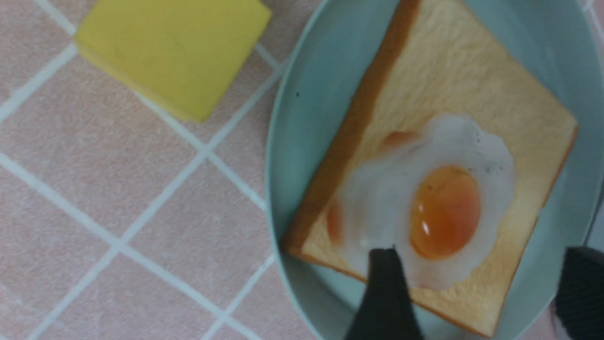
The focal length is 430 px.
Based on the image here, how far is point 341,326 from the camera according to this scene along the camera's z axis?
175mm

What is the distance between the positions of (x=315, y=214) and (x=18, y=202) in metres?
0.09

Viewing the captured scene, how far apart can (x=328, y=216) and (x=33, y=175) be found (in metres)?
0.09

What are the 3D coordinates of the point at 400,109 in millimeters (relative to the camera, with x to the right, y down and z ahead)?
(33, -26, 160)

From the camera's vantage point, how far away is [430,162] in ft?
0.54

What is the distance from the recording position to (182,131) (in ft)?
0.48

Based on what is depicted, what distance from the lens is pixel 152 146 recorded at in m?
0.14

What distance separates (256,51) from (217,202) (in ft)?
0.18

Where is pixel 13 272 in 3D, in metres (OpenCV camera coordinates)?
(-0.089, 0.028, 0.129)

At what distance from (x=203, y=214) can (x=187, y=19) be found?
0.229 ft

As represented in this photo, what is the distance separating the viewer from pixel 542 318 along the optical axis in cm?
25.5

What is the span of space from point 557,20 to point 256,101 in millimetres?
157

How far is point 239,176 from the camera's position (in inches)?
6.19

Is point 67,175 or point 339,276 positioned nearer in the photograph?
point 67,175

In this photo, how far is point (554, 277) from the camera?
0.22 m

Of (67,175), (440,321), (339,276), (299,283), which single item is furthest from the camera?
(440,321)

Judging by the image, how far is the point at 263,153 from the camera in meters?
0.16

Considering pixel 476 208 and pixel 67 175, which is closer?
pixel 67 175

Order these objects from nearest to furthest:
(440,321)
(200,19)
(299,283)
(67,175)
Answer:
(200,19) → (67,175) → (299,283) → (440,321)

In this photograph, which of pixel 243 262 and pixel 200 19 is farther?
pixel 243 262

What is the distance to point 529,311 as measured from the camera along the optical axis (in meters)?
0.22

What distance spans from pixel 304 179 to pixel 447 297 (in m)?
0.08

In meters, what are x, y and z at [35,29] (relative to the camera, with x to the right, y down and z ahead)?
(-0.080, -0.043, 0.124)
